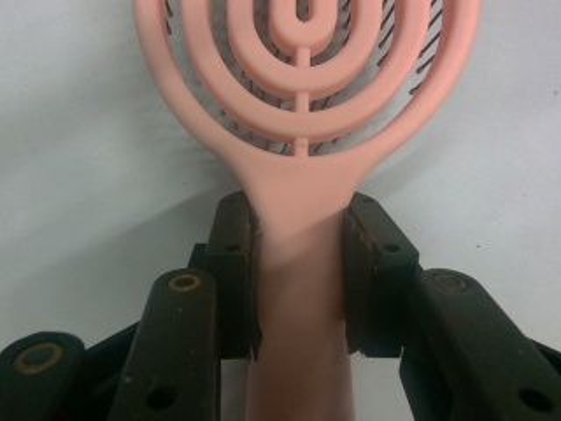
Tell me how far into the scene pixel x=102, y=376 sits, measured from the camera. Answer: The distance from the camera to pixel x=102, y=376 comes out to 64 mm.
Which of these two is further from the camera: pixel x=302, y=321, pixel x=463, y=262? Answer: In this photo, of pixel x=302, y=321 and pixel x=463, y=262, the more distant one is pixel x=463, y=262.
Guess how far pixel x=333, y=274 is from the lens. Answer: From the viewpoint of this photo, pixel x=333, y=274 is 80 mm away.
please estimate depth for pixel x=213, y=158 Answer: The estimated depth of pixel x=213, y=158 from the camera is 111 mm.
i need the depth for pixel x=374, y=137 Answer: Relative to the camera, pixel x=374, y=137 sits at a depth of 78 mm.
Tell me how far into the scene pixel x=460, y=41 sits, measured from the camera. Answer: The picture puts pixel x=460, y=41 at a depth of 73 mm.
Distance, pixel x=333, y=274 to pixel x=463, y=262? Answer: distance from pixel x=333, y=274 to pixel x=463, y=262 is roughly 56 mm
